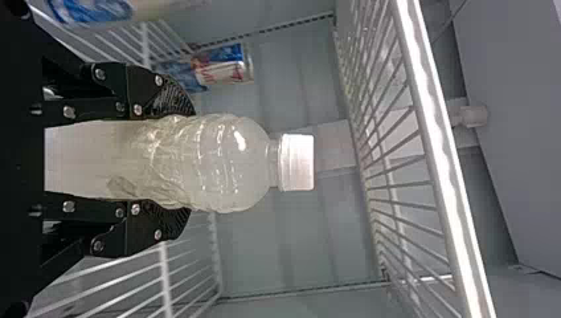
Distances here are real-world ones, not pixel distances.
The vector from the spot at pixel (401,220) to the spot at pixel (279,192) has a length of 27 cm.
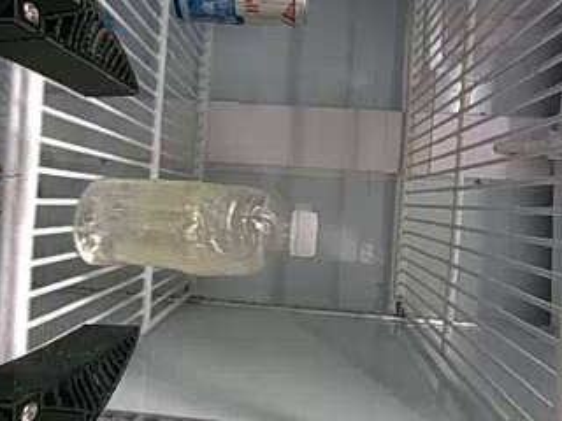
The vector from the spot at pixel (216,102) to the spot at pixel (237,148) has a length of 7 cm.
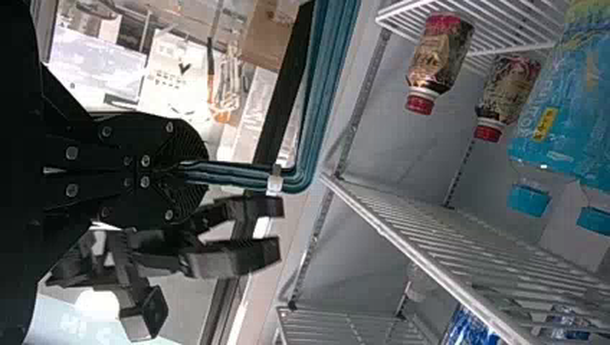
The vector from the spot at pixel (71,56) to the spot at pixel (279,308) has a length of 62 cm.
